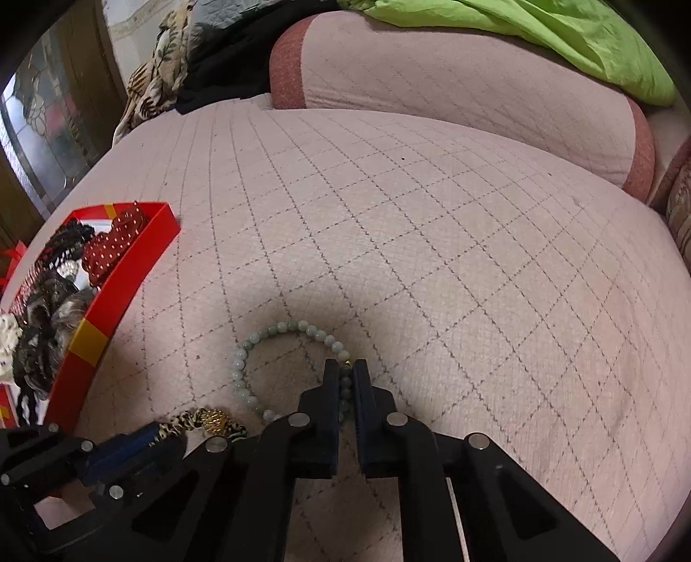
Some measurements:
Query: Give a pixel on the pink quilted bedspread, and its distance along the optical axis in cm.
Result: (432, 260), 16.0 cm
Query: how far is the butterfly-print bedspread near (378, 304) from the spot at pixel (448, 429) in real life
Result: I can't find the butterfly-print bedspread in this picture.
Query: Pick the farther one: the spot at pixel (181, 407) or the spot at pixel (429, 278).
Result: The spot at pixel (429, 278) is the farther one.
